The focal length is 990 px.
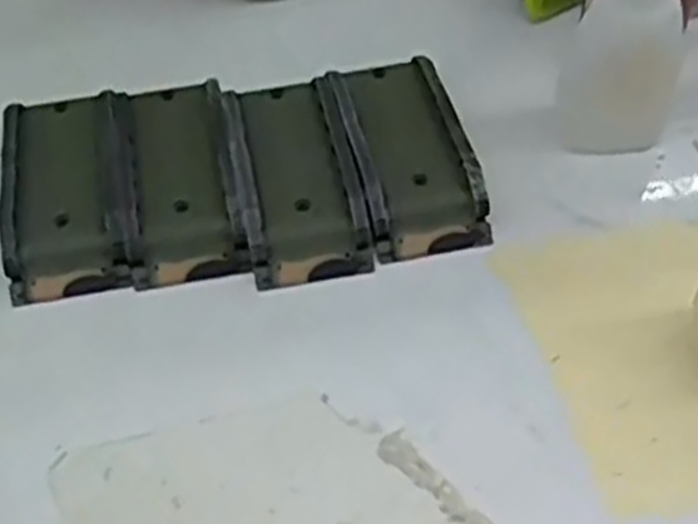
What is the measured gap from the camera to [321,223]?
1.170 feet

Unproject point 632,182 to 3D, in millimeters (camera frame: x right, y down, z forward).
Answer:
(110, -31, 385)

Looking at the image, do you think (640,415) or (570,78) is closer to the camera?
(640,415)

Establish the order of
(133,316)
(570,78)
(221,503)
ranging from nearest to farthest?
(221,503), (133,316), (570,78)

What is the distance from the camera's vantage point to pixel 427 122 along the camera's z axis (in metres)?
0.383

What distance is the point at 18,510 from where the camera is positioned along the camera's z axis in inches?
11.85

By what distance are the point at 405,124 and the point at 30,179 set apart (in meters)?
0.145

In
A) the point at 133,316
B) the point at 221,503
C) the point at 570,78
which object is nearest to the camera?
the point at 221,503

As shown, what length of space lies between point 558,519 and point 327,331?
0.098m

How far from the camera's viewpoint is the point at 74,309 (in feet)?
1.145

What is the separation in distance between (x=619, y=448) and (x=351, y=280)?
107 mm

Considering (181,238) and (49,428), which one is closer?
(49,428)

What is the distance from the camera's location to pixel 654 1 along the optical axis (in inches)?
13.79

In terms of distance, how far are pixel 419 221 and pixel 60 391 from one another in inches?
5.49

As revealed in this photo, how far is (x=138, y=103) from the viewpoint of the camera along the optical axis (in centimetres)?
40.2

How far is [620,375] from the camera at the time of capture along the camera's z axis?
0.329m

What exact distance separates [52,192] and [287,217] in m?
0.090

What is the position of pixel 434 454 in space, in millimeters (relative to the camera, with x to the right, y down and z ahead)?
(27, 60, 310)

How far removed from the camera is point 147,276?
13.93 inches

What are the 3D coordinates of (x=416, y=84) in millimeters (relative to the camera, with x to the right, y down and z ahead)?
(27, -71, 398)

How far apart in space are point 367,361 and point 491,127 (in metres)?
0.126

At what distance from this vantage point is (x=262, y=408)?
12.67 inches
